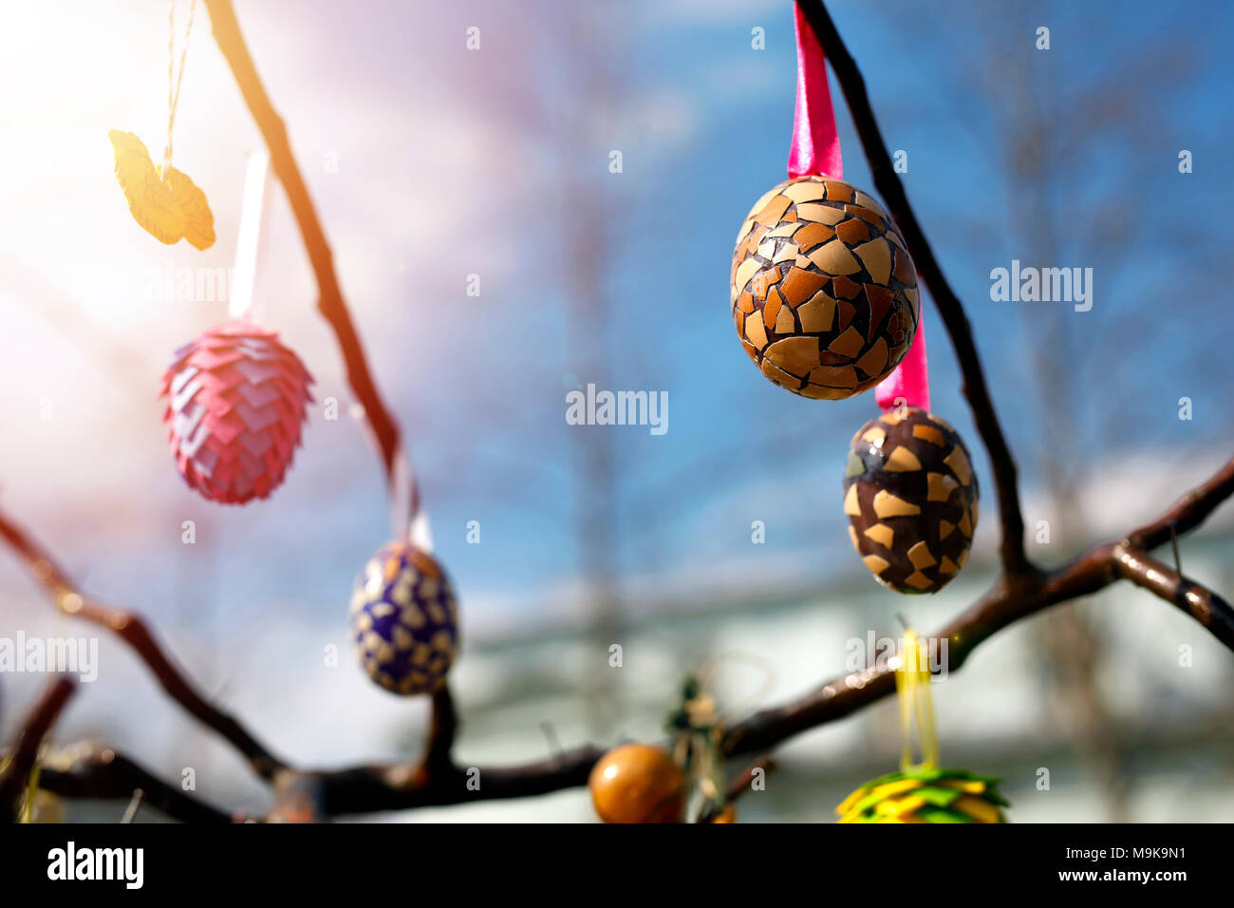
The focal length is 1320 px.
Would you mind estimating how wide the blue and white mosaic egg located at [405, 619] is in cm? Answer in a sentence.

A grasp on the blue and white mosaic egg located at [405, 619] requires a jaw opening of about 4.4 centimeters.

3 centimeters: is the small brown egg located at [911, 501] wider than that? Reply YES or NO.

YES

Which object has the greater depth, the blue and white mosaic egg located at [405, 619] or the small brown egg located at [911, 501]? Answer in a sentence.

Between the blue and white mosaic egg located at [405, 619] and the small brown egg located at [911, 501], the more distant from the lens is the blue and white mosaic egg.

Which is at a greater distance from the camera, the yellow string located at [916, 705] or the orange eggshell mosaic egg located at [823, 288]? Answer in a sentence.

Checking the yellow string located at [916, 705] against the orange eggshell mosaic egg located at [823, 288], the farther from the camera turns out to be the yellow string.

